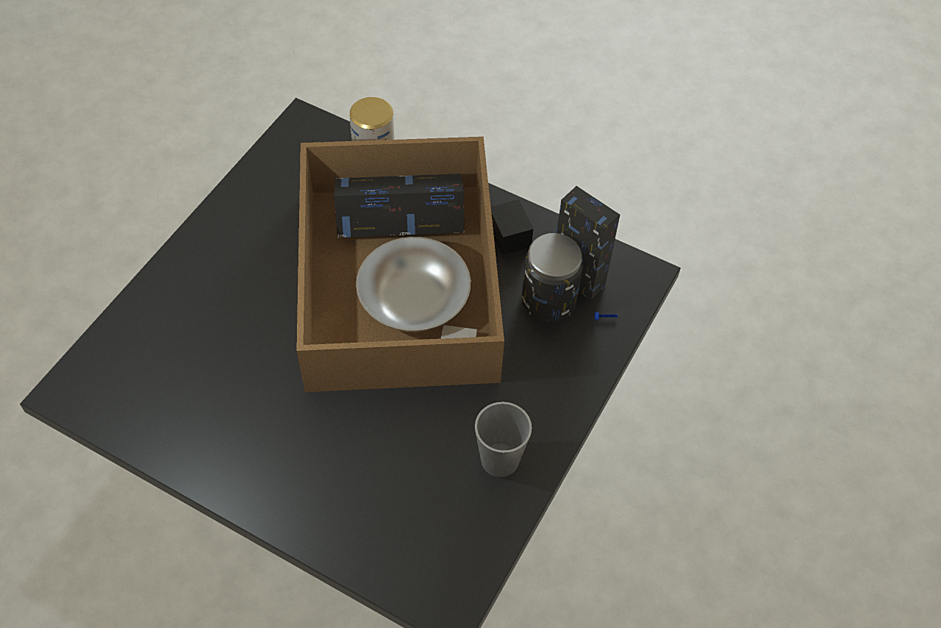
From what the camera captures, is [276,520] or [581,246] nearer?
[276,520]

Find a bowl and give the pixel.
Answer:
(413, 284)

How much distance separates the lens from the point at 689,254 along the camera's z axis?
2.976 meters

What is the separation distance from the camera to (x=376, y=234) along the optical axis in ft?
6.052

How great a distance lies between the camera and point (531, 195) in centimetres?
307.5

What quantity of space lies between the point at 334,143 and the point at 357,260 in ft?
0.643

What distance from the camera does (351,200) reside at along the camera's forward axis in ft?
5.939

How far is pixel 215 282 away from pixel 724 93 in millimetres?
1974

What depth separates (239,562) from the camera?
247.6 centimetres

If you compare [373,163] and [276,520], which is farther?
[373,163]

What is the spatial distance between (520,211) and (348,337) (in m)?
0.357

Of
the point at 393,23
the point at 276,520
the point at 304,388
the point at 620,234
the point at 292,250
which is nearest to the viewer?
the point at 276,520

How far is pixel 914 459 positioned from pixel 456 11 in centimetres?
187.0

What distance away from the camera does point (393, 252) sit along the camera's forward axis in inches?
71.82

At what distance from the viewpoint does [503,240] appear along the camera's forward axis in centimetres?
183.7

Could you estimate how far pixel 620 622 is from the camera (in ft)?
7.943

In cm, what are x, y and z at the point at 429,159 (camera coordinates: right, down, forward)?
(-6.8, -25.8, 188.1)

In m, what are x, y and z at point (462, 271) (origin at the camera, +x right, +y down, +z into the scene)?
(-0.014, -0.068, 1.799)
